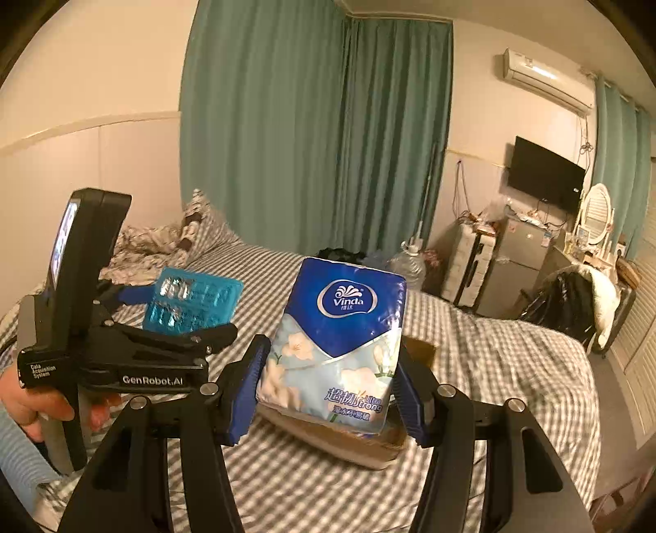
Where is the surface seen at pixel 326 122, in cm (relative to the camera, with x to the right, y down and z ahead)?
(-0.6, -123.0, 177.4)

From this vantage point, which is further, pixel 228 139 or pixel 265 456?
pixel 228 139

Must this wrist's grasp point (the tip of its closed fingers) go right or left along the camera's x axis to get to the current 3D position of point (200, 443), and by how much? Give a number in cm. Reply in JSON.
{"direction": "left", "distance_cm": 3.5}

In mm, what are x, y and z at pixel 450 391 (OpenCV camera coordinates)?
(41, 39, 72)

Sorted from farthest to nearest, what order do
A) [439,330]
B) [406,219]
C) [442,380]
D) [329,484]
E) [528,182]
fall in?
[406,219], [528,182], [439,330], [442,380], [329,484]

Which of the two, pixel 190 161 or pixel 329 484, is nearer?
pixel 329 484

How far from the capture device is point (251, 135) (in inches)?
44.21

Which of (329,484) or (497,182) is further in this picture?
(497,182)

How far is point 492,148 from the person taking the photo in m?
1.526

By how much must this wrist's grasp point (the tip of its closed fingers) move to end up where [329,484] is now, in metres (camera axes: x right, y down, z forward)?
(0.002, 0.245, 0.127)

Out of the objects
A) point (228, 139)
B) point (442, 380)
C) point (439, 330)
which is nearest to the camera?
point (442, 380)

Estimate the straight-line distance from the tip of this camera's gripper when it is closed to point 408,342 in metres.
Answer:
0.286

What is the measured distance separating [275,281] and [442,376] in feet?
1.558

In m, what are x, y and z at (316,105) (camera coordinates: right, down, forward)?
(-0.080, -1.225, 1.538)

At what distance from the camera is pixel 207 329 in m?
0.158

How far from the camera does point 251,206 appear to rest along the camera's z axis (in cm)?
131.8

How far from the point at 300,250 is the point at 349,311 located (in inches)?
74.11

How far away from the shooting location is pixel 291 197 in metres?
1.621

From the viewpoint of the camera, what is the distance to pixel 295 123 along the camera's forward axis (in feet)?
4.593

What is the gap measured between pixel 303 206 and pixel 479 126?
5.218ft

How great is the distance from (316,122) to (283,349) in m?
1.920

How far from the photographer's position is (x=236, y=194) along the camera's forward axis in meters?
1.193

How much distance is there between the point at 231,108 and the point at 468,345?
129.7 centimetres

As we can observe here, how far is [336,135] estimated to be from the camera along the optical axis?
6.568ft

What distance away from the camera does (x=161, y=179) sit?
72.2cm

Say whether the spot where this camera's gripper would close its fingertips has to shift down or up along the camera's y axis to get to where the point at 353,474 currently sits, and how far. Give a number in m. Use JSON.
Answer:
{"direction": "down", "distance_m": 0.240}

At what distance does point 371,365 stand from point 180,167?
101.4 centimetres
